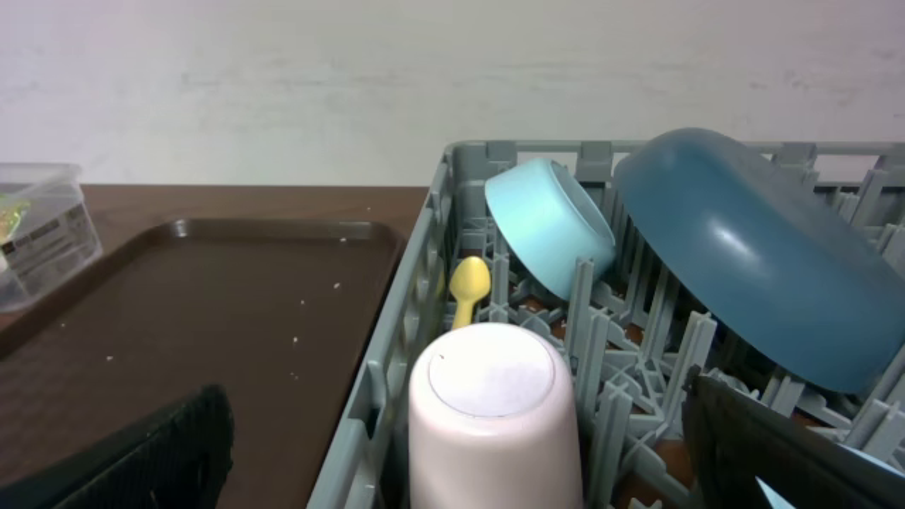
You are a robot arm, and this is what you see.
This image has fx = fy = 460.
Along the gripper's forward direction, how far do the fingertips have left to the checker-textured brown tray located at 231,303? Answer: 28.0 centimeters
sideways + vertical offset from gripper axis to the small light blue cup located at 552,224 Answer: Right 7.0 centimeters, then down 4.2 centimeters
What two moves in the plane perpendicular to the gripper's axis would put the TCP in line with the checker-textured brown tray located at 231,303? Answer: Left 19.6 centimeters, then down 14.0 centimeters
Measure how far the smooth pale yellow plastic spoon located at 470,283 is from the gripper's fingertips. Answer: 27.7 centimeters
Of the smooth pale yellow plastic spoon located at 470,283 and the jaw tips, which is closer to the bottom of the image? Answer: The jaw tips
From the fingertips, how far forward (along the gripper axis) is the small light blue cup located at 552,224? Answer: 22.2 centimeters
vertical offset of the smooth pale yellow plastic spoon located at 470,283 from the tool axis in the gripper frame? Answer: Down 10.6 centimeters
